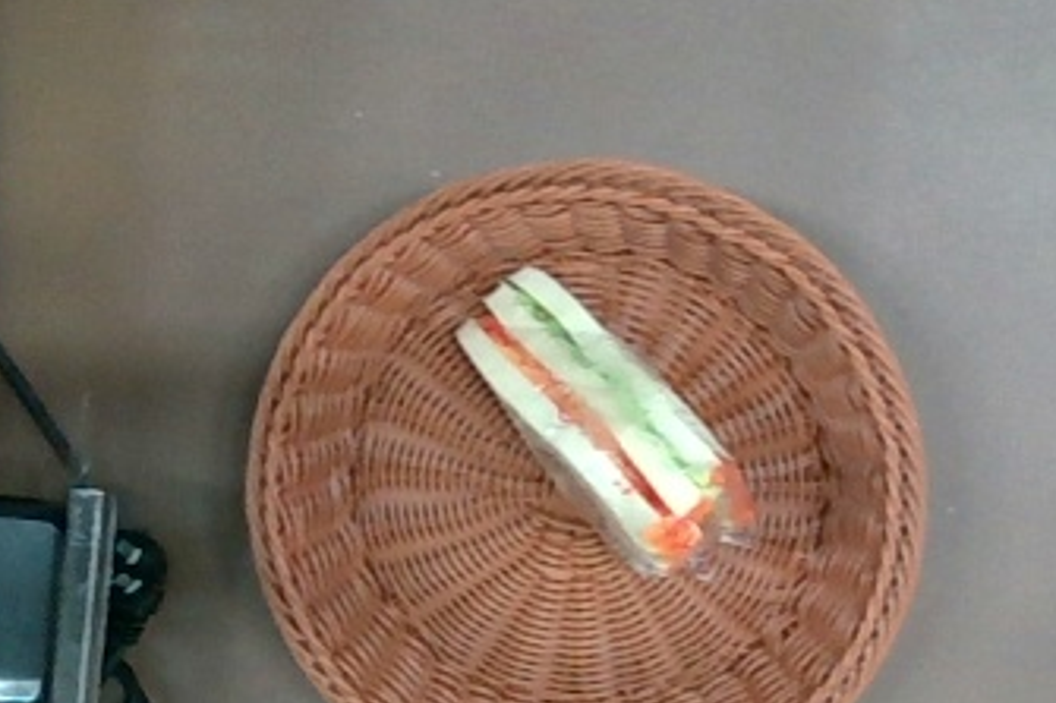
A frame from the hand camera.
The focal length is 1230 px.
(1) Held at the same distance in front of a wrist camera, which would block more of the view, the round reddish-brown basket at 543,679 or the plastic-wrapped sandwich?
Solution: the round reddish-brown basket
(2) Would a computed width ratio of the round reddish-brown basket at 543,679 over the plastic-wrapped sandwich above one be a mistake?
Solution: no
